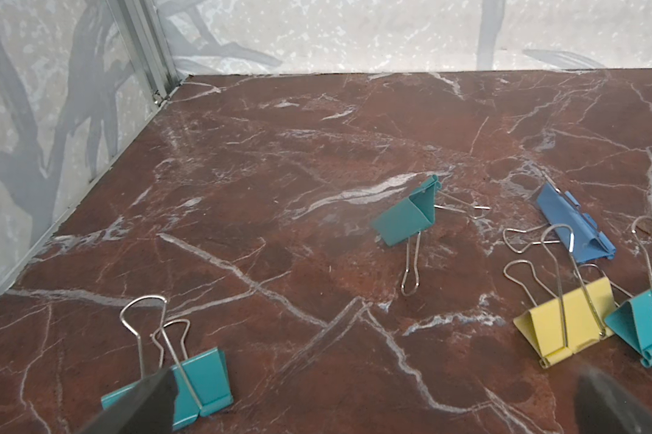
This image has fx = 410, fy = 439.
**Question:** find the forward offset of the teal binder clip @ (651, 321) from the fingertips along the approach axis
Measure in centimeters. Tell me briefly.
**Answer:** Around 8.2 cm forward.

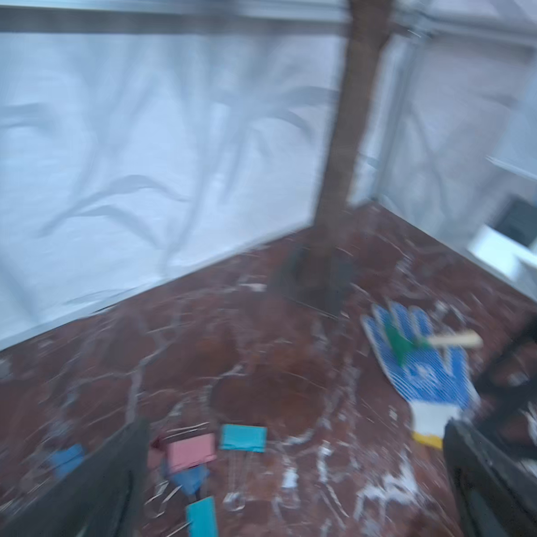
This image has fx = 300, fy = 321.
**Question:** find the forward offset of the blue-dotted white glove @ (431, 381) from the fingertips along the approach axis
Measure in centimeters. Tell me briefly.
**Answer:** Around 26.1 cm forward.

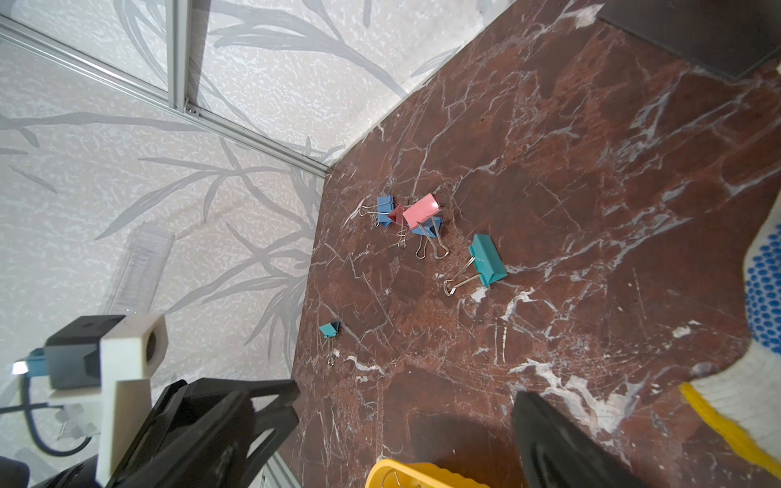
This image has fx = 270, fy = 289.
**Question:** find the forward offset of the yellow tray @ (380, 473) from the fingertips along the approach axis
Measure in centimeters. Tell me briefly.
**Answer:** Around 9.6 cm forward.

